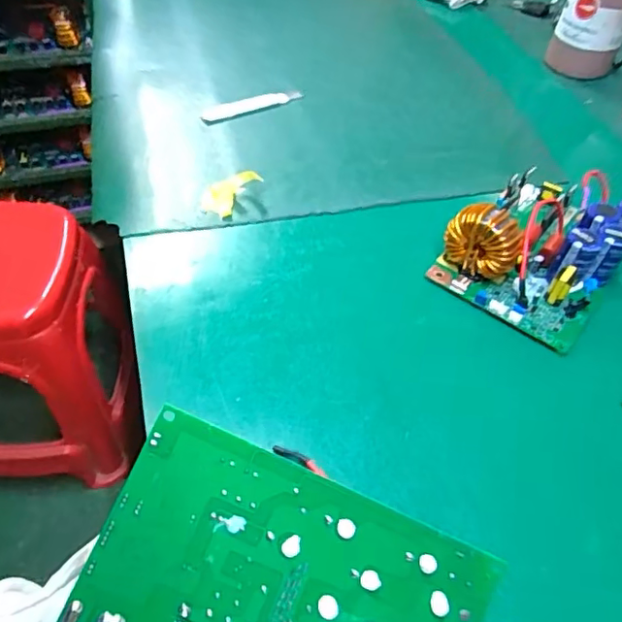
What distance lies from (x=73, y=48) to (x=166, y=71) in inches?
16.70

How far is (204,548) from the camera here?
0.870 feet

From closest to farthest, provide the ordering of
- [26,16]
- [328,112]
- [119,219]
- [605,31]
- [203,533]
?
[203,533] → [119,219] → [328,112] → [605,31] → [26,16]

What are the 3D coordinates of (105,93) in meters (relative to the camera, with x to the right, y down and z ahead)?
(-0.267, -0.281, 0.717)

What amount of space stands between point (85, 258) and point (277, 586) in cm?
86.2

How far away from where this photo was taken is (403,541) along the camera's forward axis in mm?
292

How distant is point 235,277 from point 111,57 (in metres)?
0.477

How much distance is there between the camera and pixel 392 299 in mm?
519

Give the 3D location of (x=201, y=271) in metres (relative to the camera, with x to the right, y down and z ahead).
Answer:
(-0.103, -0.037, 0.517)

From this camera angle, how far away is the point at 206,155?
2.104 ft

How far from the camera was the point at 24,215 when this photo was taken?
0.943 metres

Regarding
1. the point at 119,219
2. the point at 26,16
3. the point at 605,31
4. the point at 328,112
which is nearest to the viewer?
the point at 119,219

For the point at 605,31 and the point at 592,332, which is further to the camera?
the point at 605,31

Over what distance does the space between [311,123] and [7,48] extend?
2.412 feet

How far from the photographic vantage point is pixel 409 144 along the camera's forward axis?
665mm

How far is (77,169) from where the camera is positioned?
1263 millimetres

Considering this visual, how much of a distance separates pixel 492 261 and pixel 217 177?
0.975 ft

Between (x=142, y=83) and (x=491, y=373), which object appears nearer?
(x=491, y=373)

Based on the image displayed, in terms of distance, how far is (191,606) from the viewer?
0.853 feet

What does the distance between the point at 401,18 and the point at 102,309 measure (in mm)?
738

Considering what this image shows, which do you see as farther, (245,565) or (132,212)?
(132,212)

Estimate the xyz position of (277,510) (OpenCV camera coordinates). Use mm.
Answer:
(-17, 99, 276)

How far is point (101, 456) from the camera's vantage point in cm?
102.2
